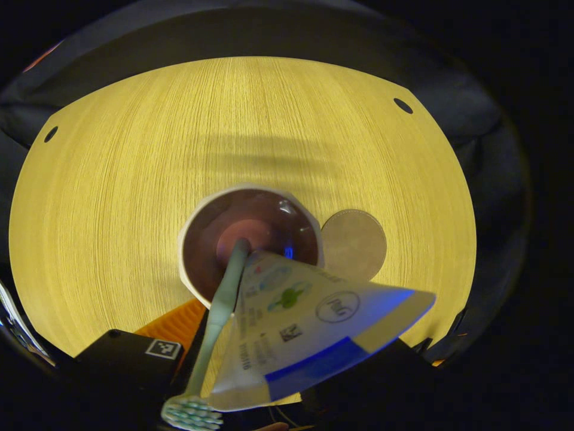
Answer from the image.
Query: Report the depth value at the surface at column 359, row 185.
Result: 35.2 cm
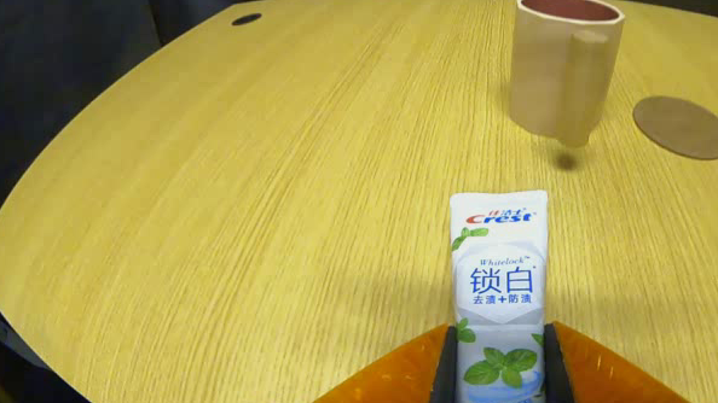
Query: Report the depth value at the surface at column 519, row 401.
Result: 10.4 cm
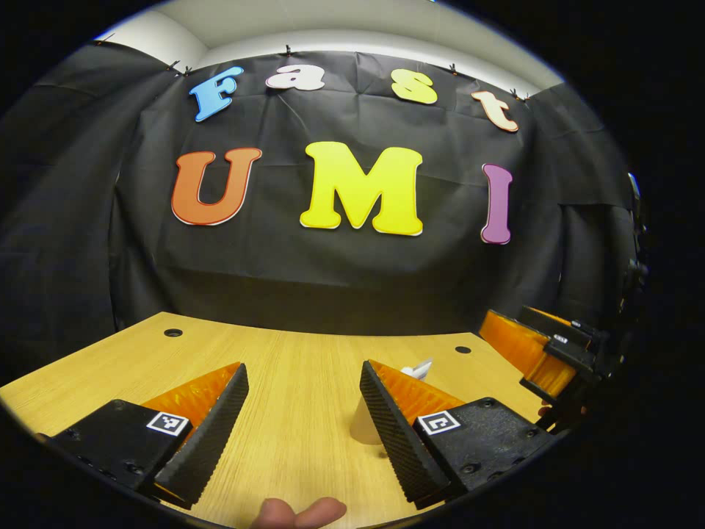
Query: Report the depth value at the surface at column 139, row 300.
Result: 50.0 cm
